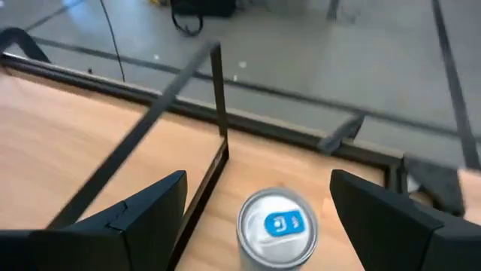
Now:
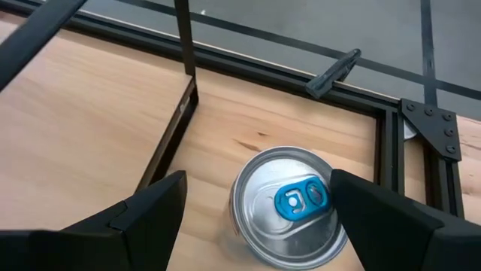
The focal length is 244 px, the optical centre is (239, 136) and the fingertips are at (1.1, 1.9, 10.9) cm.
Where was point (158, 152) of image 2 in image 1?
[196, 197]
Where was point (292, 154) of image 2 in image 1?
[284, 193]
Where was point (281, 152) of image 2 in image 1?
[276, 191]
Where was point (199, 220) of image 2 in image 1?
[225, 255]
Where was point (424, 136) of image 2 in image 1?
[427, 188]
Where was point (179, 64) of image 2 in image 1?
[214, 126]
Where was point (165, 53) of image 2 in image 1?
[204, 119]
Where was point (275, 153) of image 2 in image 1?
[271, 191]
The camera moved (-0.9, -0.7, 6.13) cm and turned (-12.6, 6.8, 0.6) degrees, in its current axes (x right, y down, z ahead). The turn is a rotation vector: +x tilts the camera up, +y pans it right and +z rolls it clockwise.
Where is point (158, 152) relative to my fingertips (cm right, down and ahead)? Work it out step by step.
In image 1: (196, 197)
Lens distortion: small
Corrected for the turn = (196, 197) rotated by (12.6, -6.8, -0.6) degrees = (167, 144)
Disparity in x = 167 - 158 = 9 px, too small to triangulate
Depth ≈ 21.1 cm
Right of the camera = (x - centre x) * depth / focal length = (158 - 239) * 21.1 / 244 = -7.0 cm
Down from the camera = (y - centre y) * depth / focal length = (152 - 136) * 21.1 / 244 = 1.4 cm
From the fingertips = (right, down, depth) - fingertips = (-7.0, 1.4, 21.1) - (1.1, 1.9, 10.9) = (-8.1, -0.5, 10.2) cm
Between the fingers? no
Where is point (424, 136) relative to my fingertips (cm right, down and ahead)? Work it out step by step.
In image 1: (427, 188)
Lens distortion: small
Corrected for the turn = (427, 188) rotated by (12.6, -6.8, -0.6) degrees = (382, 130)
Disparity in x = 382 - 424 = -42 px
Pixels from centre = 382 - 239 = 143 px
Depth = (focal length * move right - pixels from centre * move ahead) / disparity = (244 * (-0.9) - 143 * 6.13) / (-42) = (-219.6 - 876.59) / (-42) = -1096.19 / (-42) = 26.1 cm
Right of the camera ≈ 20.0 cm
Down from the camera ≈ 0.0 cm
From the fingertips = (right, down, depth) - fingertips = (20.0, 0.0, 26.1) - (1.1, 1.9, 10.9) = (18.9, -1.9, 15.2) cm
Between the fingers? no
